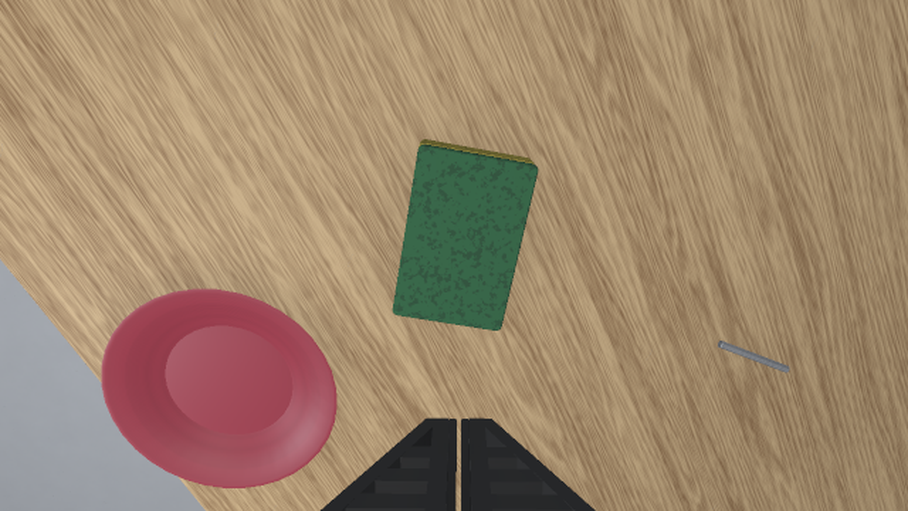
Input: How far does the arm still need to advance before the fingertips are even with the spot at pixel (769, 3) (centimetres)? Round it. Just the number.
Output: 26
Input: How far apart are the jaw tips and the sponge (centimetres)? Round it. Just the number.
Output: 24
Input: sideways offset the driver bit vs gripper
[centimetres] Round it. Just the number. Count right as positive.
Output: 22
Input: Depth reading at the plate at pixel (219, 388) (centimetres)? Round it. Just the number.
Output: 41
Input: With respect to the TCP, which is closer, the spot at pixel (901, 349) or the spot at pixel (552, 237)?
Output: spot at pixel (552, 237)
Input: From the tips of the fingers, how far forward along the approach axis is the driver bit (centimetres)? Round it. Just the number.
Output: 27
